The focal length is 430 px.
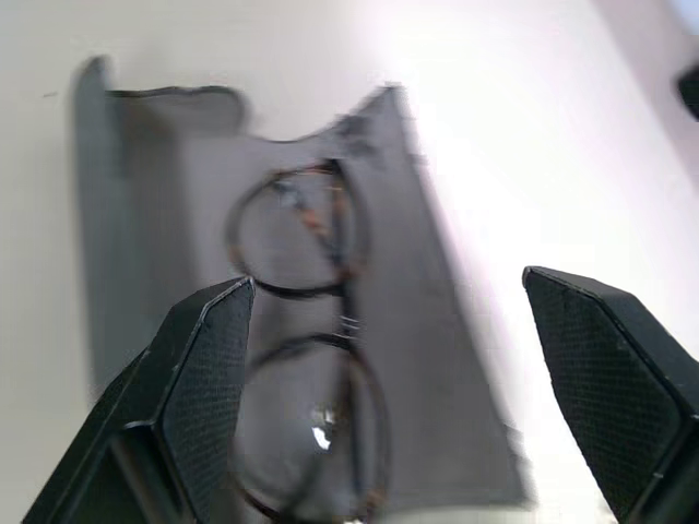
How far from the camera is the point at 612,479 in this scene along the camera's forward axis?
0.07 metres

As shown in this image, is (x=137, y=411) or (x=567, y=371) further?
(x=567, y=371)

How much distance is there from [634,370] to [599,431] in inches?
0.63

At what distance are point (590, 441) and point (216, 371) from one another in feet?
0.22

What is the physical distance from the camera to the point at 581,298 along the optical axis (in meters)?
0.08

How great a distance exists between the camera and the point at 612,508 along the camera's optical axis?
0.07m

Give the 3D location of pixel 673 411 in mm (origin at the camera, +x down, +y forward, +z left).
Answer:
(20, 57, -44)

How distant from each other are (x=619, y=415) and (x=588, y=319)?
16 mm

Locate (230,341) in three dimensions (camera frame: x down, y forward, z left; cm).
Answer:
(1.5, 8.4, 2.2)

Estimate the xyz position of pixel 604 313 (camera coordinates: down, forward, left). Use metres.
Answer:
(0.009, 0.072, -0.043)

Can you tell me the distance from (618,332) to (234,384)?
0.224 ft

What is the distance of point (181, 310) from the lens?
2.98 inches

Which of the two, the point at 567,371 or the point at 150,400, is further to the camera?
the point at 567,371

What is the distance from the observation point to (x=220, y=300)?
81 mm

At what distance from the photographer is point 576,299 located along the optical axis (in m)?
0.08

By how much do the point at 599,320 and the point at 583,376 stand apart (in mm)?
12

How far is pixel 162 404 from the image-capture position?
0.06 m

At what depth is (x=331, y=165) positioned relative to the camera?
183 millimetres

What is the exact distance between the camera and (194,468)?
65mm
